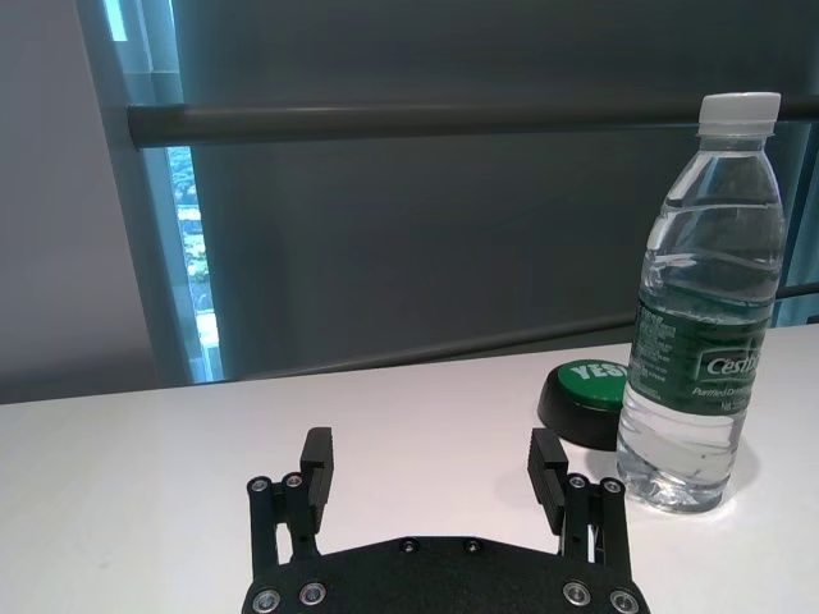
[INFO] length estimate for the bottle at 712,262 (cm): 22.2
[INFO] the bottle at 712,262 depth (from camera) (cm): 24.0
[INFO] the low black-and-green round button at 581,397 ↔ the bottle at 712,262 distance (cm): 13.7
